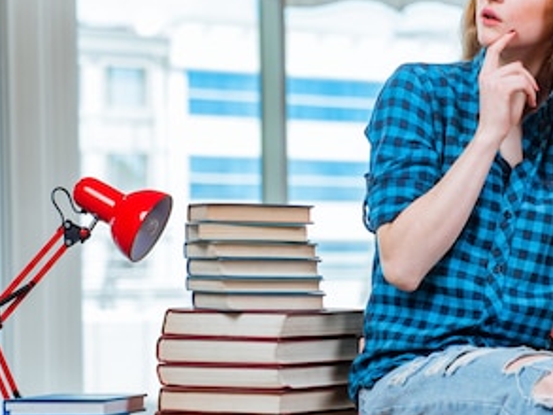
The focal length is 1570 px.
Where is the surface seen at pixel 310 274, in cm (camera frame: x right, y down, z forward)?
(5, 10, 244)

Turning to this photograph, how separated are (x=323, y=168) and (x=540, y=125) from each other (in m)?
3.17

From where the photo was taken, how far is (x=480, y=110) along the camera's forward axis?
220 centimetres

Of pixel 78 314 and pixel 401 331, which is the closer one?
pixel 401 331

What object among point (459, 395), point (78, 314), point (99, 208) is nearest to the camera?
point (459, 395)

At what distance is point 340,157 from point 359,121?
6.4 inches

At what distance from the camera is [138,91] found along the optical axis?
5.02 metres

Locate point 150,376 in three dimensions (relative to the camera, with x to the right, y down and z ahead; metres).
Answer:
(-0.40, 0.53, 5.00)

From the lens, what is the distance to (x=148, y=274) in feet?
16.3

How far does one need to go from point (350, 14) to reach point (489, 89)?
3.40 metres

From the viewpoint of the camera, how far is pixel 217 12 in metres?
5.23

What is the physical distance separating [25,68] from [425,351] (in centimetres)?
239

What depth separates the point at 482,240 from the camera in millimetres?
2231

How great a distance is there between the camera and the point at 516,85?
217 cm

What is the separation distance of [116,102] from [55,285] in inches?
31.1

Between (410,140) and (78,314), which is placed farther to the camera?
(78,314)

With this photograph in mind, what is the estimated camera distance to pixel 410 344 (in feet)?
7.23

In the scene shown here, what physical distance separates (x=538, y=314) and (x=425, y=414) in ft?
0.82

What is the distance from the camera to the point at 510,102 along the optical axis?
7.14 feet

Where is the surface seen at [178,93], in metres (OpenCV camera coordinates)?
(-0.32, -0.37, 5.13)

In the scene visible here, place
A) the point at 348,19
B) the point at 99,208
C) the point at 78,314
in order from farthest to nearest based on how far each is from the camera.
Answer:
the point at 348,19 → the point at 78,314 → the point at 99,208

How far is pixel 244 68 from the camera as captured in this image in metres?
5.30
